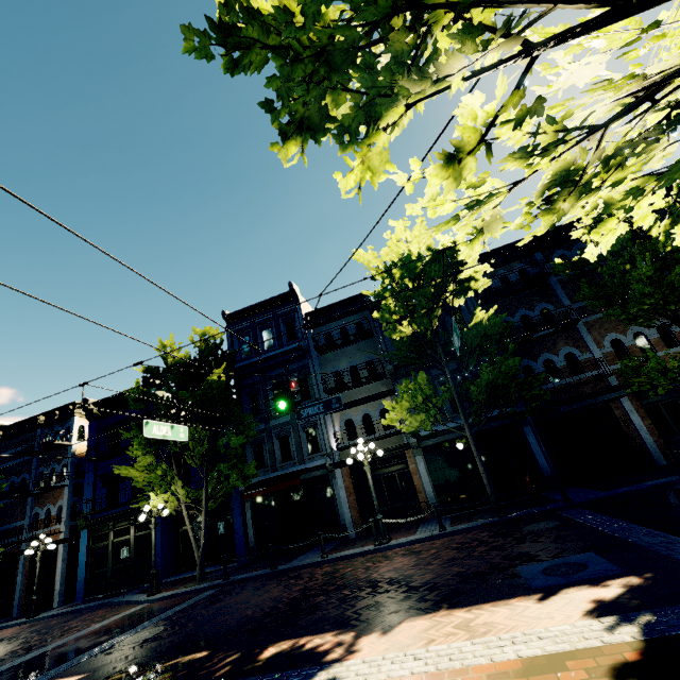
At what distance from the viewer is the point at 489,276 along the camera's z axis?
1858cm

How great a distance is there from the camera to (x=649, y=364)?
1139 cm

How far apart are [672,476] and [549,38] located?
1422 centimetres

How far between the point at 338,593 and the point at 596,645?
575 centimetres

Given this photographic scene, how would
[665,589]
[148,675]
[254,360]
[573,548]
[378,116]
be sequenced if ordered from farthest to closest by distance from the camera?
[254,360]
[573,548]
[148,675]
[665,589]
[378,116]

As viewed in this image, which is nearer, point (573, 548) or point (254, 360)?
point (573, 548)

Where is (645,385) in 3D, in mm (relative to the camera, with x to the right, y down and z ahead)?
(11006, 1627, 12250)

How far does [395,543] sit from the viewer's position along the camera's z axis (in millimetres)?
11320

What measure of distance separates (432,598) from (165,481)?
12609mm

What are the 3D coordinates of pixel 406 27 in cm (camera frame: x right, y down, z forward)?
(39, -184, 200)

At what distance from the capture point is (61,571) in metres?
19.7

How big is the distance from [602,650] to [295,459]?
1595 cm

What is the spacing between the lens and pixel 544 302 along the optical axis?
1730cm

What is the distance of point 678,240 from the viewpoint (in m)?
2.58

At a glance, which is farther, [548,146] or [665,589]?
[665,589]

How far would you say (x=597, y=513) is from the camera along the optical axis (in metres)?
8.93

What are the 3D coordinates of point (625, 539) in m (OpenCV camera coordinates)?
(5.39, 3.77, 6.43)

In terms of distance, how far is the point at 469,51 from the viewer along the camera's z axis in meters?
1.57

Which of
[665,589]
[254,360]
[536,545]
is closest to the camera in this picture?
[665,589]

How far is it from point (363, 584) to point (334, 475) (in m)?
9.36

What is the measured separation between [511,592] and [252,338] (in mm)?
18562

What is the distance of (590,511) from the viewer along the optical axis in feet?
30.8

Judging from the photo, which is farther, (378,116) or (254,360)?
(254,360)
